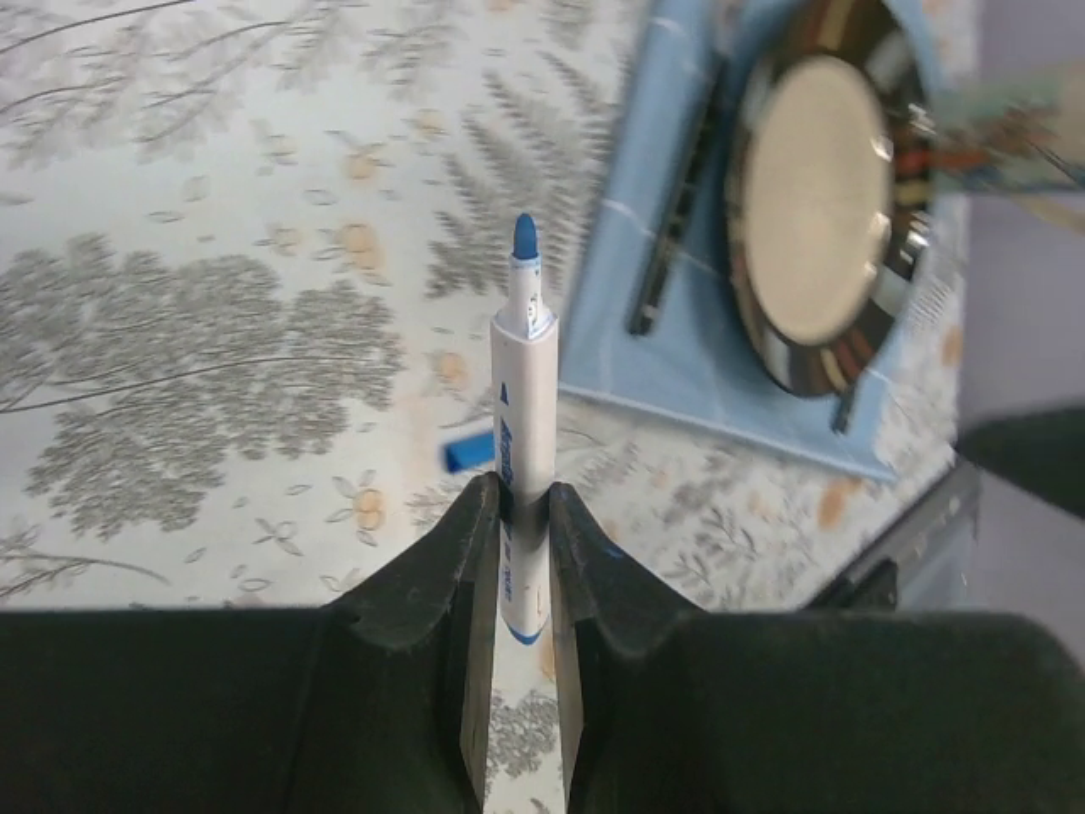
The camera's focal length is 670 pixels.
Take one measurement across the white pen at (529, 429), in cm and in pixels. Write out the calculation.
Actual size ~ 1.2 cm
Opposite edges: (494, 429), (555, 429)
Apparent size = 555 - 494 = 61 px
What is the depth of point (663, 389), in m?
0.33
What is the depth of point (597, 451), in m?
0.32
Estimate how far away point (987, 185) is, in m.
0.46
